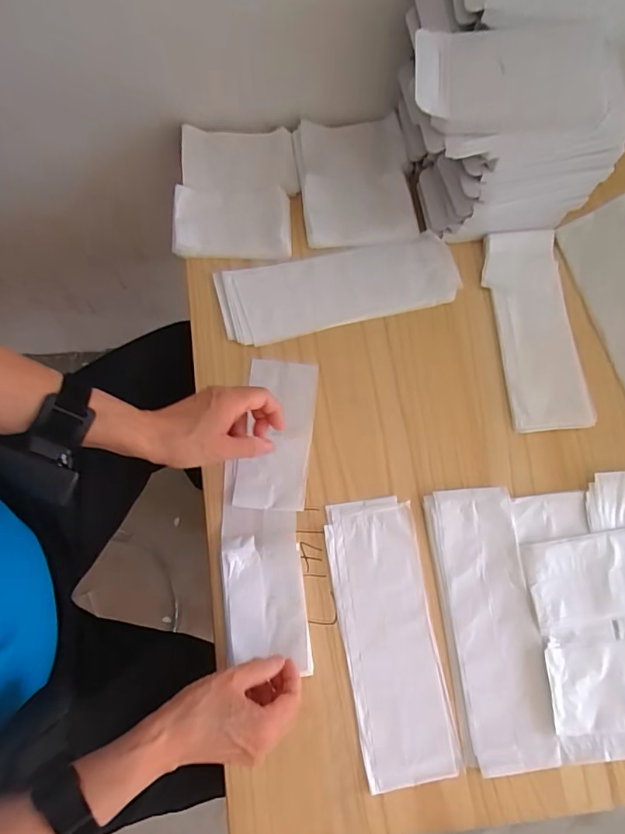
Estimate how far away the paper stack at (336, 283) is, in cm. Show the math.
Opposite edges: (221, 313), (458, 270)
Real span ~ 27.2 cm
Span in the image = sqrt((458 - 221)**2 + (313 - 270)**2) = 241 px
Focal length ~ 490 px
Distance from the camera = focal length * real span / span in the image = 490 * 27.2 / 241 = 55.3 cm
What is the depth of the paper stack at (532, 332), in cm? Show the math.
Opposite edges: (512, 233), (555, 431)
Real span ~ 22.2 cm
Span in the image = sqrt((555 - 512)**2 + (431 - 233)**2) = 203 px
Distance from the camera = focal length * real span / span in the image = 490 * 22.2 / 203 = 53.6 cm
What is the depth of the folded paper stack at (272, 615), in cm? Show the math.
Opposite edges: (292, 540), (302, 677)
Real span ~ 13.3 cm
Span in the image = sqrt((302 - 292)**2 + (677 - 540)**2) = 137 px
Distance from the camera = focal length * real span / span in the image = 490 * 13.3 / 137 = 47.6 cm
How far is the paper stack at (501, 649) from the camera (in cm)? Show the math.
Opposite edges: (468, 488), (519, 773)
Real span ~ 28.3 cm
Span in the image = sqrt((519 - 468)**2 + (773 - 488)**2) = 290 px
Distance from the camera = focal length * real span / span in the image = 490 * 28.3 / 290 = 47.8 cm
